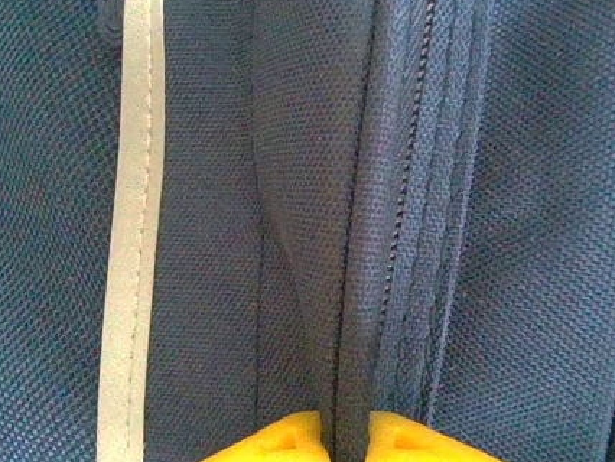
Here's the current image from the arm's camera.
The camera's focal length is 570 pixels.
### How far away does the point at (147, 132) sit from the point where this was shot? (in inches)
Close to 4.6 in.

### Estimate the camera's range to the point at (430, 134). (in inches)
About 3.2 in.

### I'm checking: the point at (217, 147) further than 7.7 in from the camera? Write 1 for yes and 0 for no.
0

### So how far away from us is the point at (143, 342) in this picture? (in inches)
4.6 in, roughly.

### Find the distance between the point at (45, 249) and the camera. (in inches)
It's about 4.9 in away.

